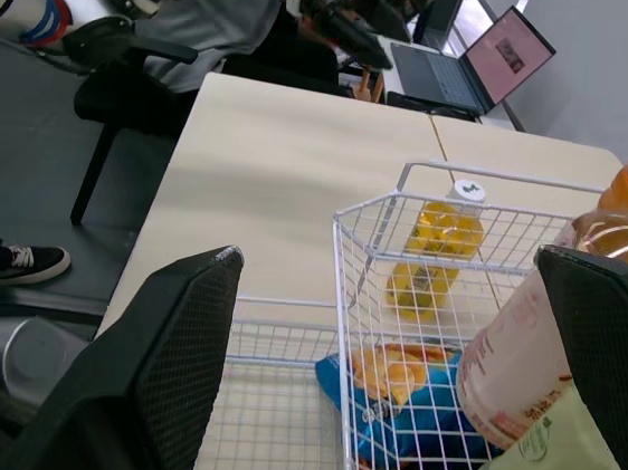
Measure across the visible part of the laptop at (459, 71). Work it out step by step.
Physical size ~ 36.1 cm
Edge pixels: (404, 89), (549, 44)
Apparent size = sqrt((549 - 404)**2 + (89 - 44)**2) = 152 px
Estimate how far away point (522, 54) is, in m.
1.09
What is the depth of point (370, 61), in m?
0.40
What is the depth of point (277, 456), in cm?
31.6
